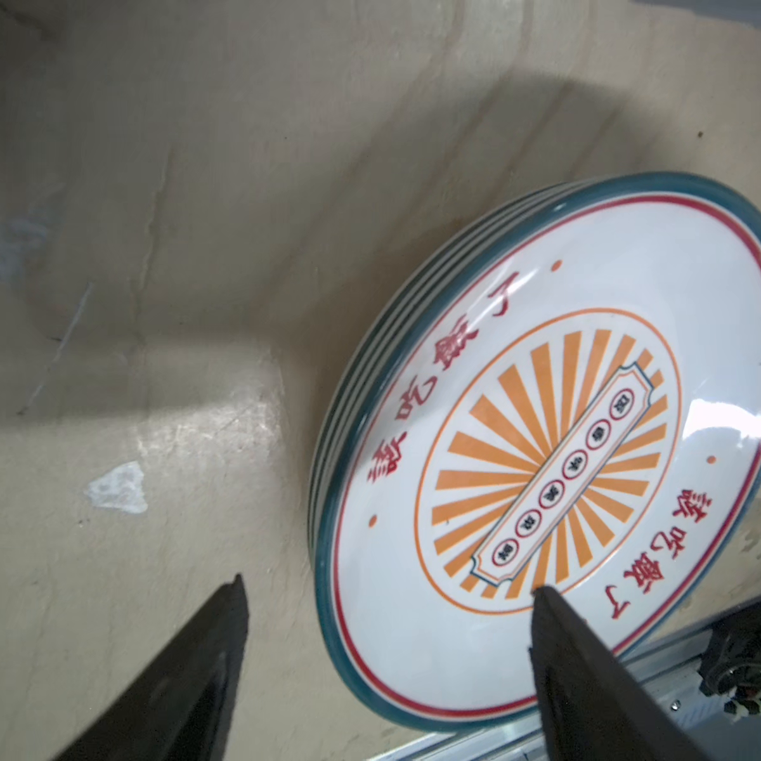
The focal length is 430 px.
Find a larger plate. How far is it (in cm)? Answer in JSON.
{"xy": [553, 423], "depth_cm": 15.8}
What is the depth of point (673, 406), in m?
0.178
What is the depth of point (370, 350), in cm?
11.6
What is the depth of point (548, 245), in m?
0.116
